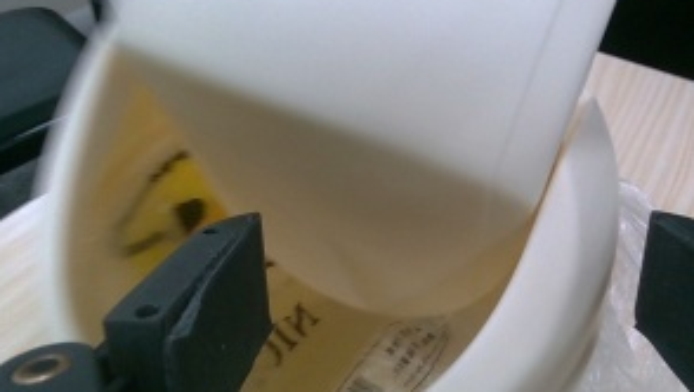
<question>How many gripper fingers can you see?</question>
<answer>Two</answer>
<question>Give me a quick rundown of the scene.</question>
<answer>A white, curved container fills most of the view, with yellowish printing and dark lettering visible inside it. Black gripper fingers come in from both sides, and the container is over a light wood-grain surface. Some clear plastic is at the right, with dark items in the background.</answer>
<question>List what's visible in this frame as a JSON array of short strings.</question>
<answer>["white curved container", "printed label with dark lettering", "black gripper fingers", "clear plastic wrap", "light wood-grain surface", "dark object in the background"]</answer>
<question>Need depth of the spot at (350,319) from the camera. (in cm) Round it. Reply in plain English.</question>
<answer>Depth: 25 cm.</answer>
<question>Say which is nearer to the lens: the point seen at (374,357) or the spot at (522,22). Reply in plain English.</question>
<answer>The spot at (522,22).</answer>
